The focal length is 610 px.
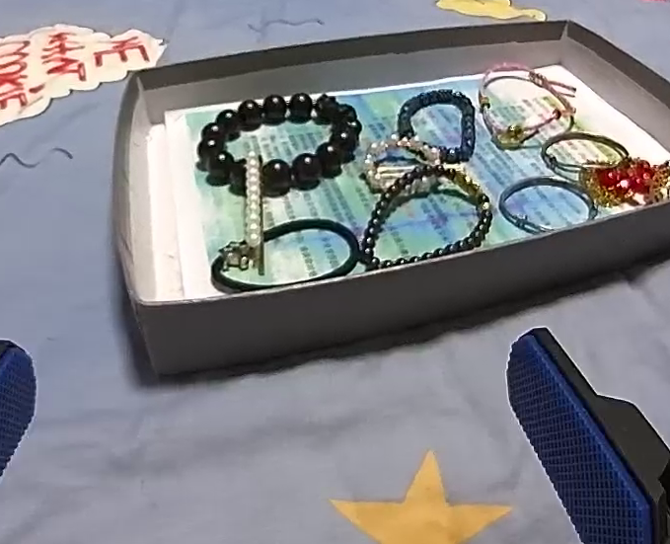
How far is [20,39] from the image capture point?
1.331 feet

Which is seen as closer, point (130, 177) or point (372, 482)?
point (372, 482)

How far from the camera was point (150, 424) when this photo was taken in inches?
7.44

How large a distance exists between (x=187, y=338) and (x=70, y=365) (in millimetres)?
50

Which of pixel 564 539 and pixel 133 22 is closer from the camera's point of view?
pixel 564 539

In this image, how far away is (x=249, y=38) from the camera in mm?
417

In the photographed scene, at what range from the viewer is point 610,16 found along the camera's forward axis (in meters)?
0.492

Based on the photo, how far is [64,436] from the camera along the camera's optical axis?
7.10 inches

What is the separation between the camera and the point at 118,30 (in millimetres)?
427

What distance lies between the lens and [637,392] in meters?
0.199

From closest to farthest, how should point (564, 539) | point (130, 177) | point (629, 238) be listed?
point (564, 539) < point (629, 238) < point (130, 177)

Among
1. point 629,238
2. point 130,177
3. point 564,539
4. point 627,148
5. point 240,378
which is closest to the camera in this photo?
point 564,539

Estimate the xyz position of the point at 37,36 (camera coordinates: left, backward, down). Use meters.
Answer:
(0.234, -0.409, -0.180)

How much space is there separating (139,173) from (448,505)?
0.664 feet

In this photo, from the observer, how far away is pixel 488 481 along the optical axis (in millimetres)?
180

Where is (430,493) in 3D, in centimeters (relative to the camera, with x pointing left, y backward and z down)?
(-3.0, -17.8, 6.9)

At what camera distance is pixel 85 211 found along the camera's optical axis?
0.270 m

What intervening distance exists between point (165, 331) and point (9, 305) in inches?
3.29

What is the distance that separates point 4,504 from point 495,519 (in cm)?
14.8

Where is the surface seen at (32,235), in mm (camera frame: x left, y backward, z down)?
(138, -254, -13)

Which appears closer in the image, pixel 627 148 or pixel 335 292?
pixel 335 292

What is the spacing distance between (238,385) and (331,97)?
192 millimetres

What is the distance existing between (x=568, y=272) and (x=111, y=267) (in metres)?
0.188
